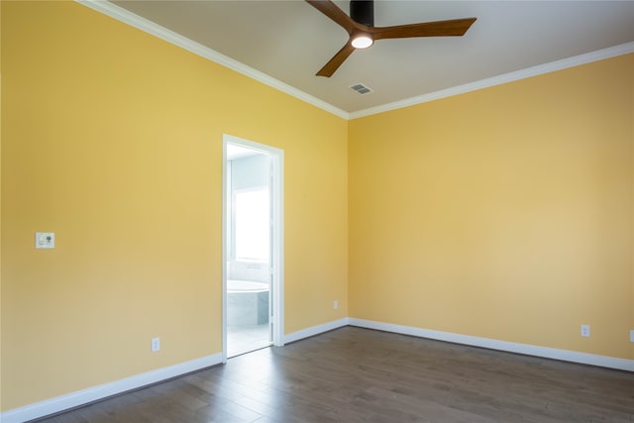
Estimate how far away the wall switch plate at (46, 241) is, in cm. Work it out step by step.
Endpoints: (35, 240), (55, 240)
Real size ≈ 14.4 cm
Size in the image = 55 − 35 = 20 px
Focal length ≈ 360 px
Depth = focal length × real size / size in the image = 360 × 14.4 / 20 = 259.2 cm
